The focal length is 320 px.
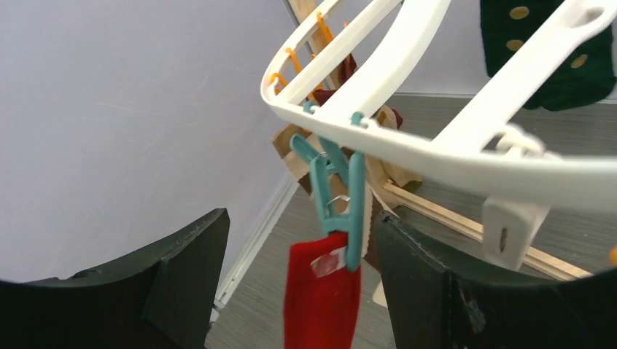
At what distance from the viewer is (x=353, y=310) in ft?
0.505

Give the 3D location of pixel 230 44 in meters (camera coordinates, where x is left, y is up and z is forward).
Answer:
(0.157, 0.263, 0.636)

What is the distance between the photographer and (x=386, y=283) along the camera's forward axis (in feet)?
0.418

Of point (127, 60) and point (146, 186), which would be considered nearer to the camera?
point (127, 60)

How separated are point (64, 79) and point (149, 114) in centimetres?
12.8

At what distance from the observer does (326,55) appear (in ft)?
0.775

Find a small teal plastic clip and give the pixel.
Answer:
(336, 197)

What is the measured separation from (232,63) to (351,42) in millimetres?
465

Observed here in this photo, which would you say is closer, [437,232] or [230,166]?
[437,232]

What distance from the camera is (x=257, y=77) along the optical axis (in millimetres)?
701

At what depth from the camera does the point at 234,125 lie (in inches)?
26.83

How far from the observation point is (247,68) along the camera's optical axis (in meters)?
0.679

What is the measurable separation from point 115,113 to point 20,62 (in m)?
0.126

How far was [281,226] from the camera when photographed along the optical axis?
70.3 cm

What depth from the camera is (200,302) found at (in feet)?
0.360

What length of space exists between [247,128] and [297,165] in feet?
1.410

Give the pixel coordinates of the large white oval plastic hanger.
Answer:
(451, 160)

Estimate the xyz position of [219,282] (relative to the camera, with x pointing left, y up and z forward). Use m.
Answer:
(0.202, -0.246, 0.712)

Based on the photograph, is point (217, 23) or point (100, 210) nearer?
point (100, 210)
